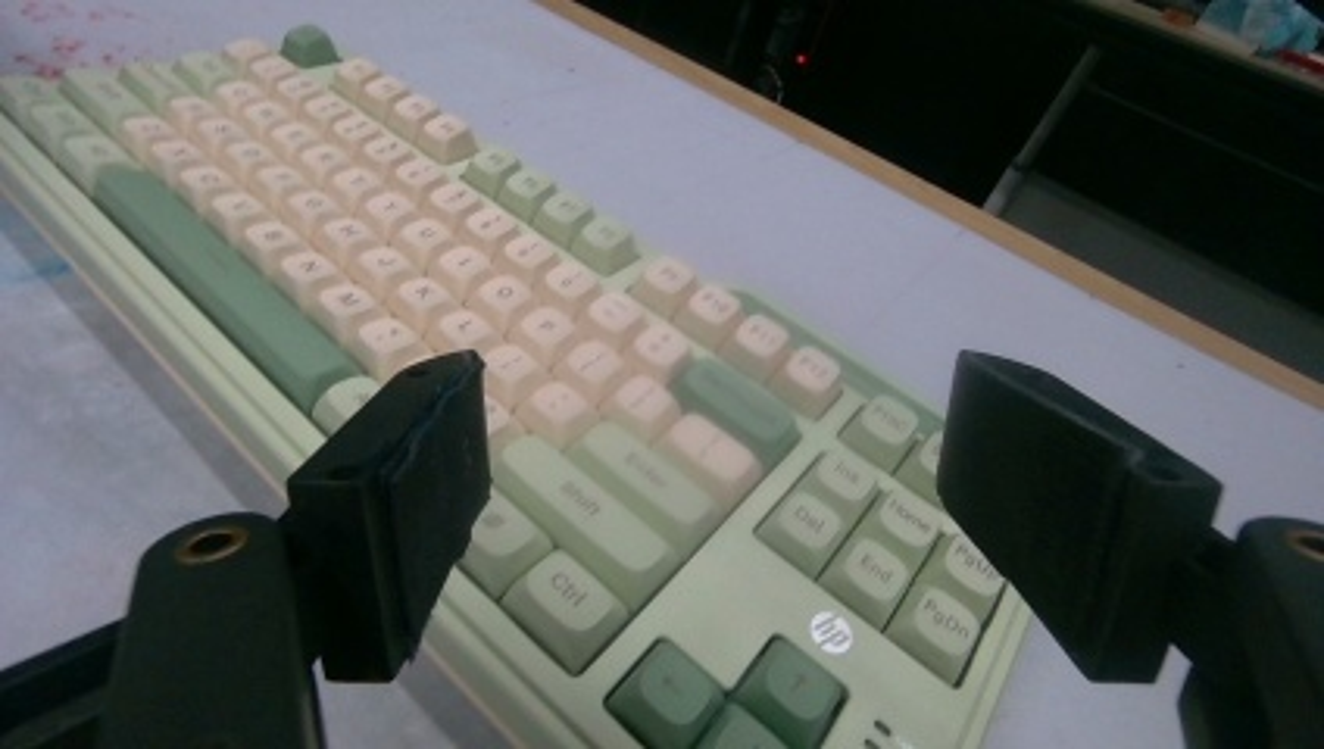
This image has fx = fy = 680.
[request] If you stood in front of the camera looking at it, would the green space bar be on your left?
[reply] No.
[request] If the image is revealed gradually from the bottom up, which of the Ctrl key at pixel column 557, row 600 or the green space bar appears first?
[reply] The Ctrl key.
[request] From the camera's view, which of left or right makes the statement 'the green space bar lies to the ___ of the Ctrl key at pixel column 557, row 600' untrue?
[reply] Right.
